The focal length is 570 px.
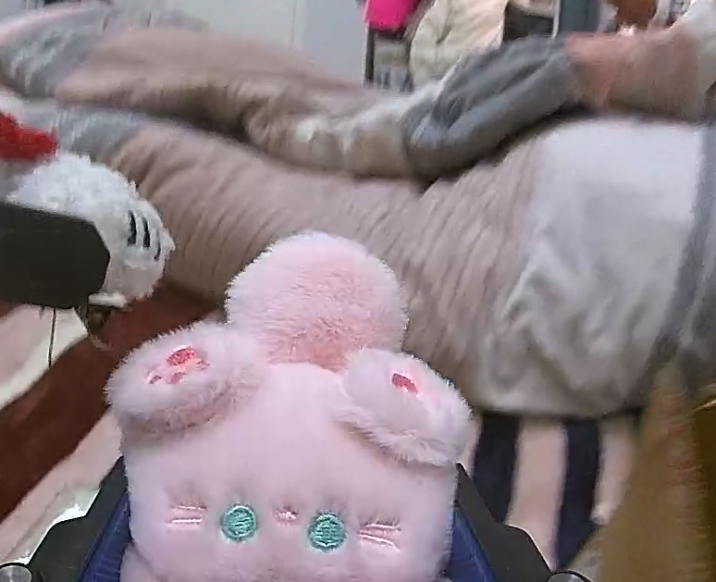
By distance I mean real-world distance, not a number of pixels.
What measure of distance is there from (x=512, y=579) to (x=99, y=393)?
36.7 cm

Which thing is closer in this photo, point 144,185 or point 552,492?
point 552,492

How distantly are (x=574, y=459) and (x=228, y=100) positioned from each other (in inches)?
19.84

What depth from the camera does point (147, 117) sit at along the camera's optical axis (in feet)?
1.931

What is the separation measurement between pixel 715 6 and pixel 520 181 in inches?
15.87

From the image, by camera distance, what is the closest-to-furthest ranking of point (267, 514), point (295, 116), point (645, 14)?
point (267, 514), point (295, 116), point (645, 14)

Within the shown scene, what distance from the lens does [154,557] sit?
0.081 m

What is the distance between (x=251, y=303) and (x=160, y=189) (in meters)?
0.402

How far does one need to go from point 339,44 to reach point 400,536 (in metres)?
3.232

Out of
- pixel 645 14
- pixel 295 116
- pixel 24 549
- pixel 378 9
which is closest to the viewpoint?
pixel 24 549

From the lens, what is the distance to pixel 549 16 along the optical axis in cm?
235.9

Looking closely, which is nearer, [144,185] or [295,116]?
[144,185]

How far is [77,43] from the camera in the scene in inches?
25.98

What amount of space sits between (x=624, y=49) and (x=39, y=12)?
0.847m

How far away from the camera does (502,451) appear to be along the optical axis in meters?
0.386

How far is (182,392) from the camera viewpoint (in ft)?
0.301

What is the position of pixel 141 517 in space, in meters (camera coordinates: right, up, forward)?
(-0.036, -0.038, 0.085)

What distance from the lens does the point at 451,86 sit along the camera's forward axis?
22.15 inches

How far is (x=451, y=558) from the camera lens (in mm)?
92

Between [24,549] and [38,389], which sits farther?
[38,389]

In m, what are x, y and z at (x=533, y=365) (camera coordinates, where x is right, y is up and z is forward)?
(0.131, -0.054, 0.408)

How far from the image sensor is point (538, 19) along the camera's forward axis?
2388 mm

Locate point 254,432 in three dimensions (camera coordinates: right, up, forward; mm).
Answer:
(-17, -24, 93)
